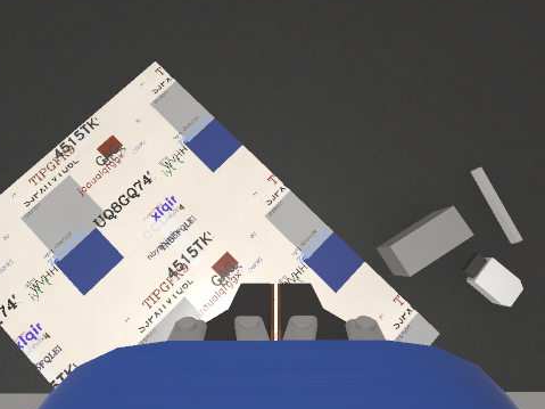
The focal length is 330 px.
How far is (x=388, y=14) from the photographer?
276 millimetres

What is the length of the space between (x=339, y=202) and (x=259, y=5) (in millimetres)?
177

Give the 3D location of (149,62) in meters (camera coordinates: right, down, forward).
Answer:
(-0.099, -0.114, 0.266)

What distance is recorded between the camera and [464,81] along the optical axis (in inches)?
10.51

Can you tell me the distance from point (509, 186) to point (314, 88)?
167mm

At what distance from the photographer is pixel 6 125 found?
10.04 inches

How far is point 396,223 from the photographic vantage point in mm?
247

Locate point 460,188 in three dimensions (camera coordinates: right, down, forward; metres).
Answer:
(0.143, -0.012, 0.252)

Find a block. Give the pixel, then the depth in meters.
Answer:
(424,242), 0.216 meters

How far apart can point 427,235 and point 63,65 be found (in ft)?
0.991

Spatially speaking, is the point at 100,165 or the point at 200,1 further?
the point at 200,1

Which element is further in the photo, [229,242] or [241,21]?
[241,21]

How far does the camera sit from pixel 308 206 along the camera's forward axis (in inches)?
9.76

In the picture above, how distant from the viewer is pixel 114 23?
271 millimetres

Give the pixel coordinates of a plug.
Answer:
(493,279)

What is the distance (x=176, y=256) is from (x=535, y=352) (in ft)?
0.860

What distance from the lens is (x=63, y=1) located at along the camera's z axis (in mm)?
274

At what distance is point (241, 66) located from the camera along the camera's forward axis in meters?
0.266
